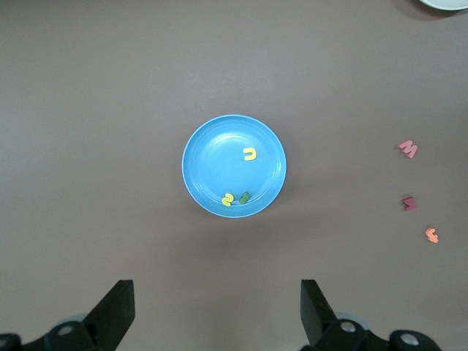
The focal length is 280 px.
Along the approach vector, what's the offset from the TCP to the blue plate at column 216, row 171?
[A] 84.8 cm
[B] 58.2 cm
[C] 39.9 cm
[C] 39.9 cm
To aim at the blue plate at column 216, row 171, must I shift up or down in what my camera sees?
[A] up
[B] down
[A] up
left or right to line up w/ the blue plate at column 216, row 171?
[A] right
[B] left
[B] left
